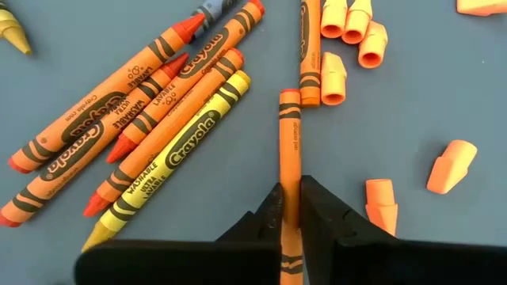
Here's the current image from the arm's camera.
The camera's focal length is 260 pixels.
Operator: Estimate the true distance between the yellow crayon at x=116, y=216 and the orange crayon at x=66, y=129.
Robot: Around 3.8cm.
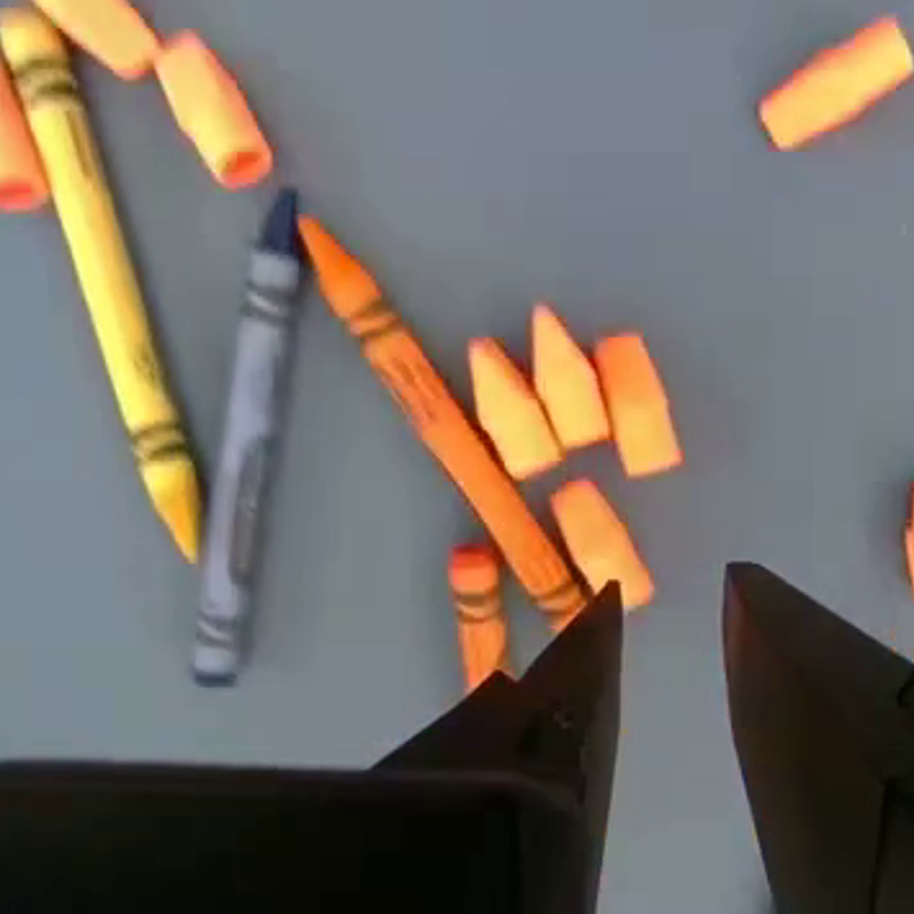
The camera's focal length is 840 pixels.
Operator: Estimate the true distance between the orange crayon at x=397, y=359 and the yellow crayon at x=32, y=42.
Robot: Around 7.5cm.
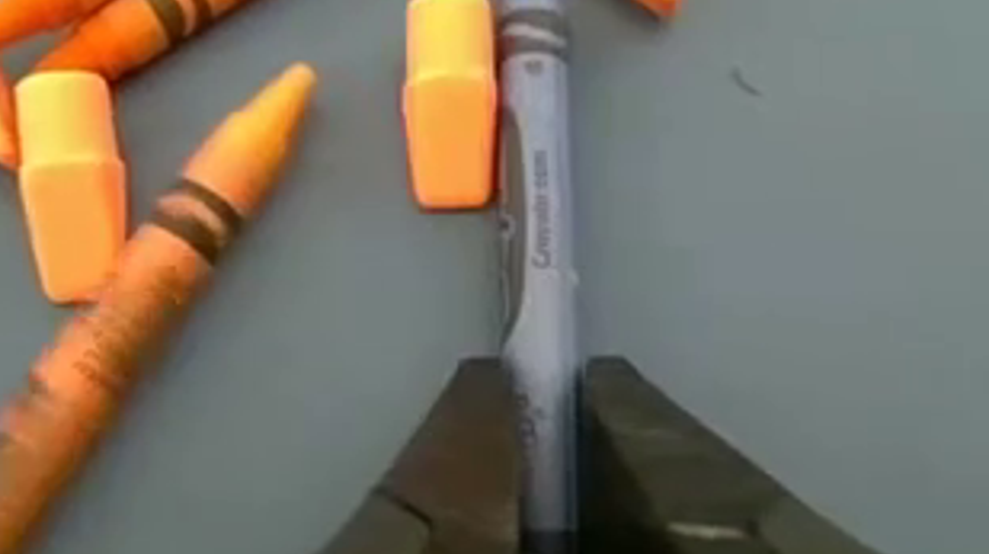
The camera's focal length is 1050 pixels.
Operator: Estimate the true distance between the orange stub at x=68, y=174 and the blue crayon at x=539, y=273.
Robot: Around 5.2cm.
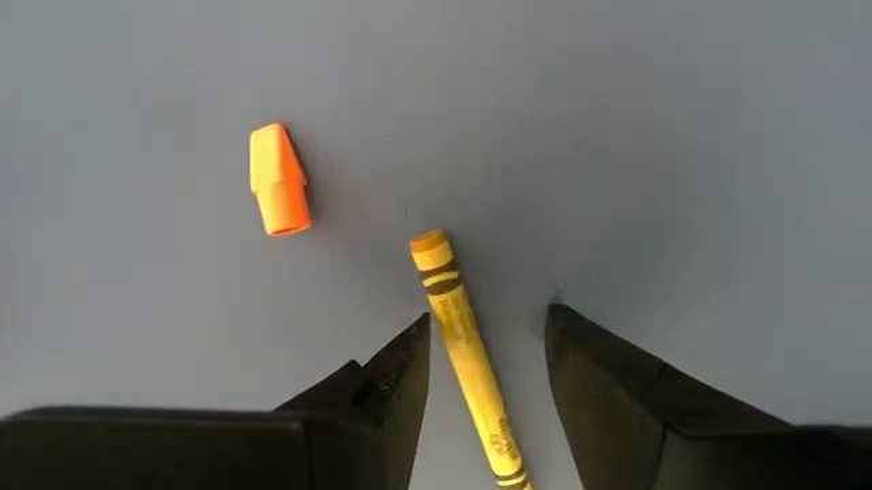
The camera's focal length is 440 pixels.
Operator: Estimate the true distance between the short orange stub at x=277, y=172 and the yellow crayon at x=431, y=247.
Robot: Around 3.7cm.
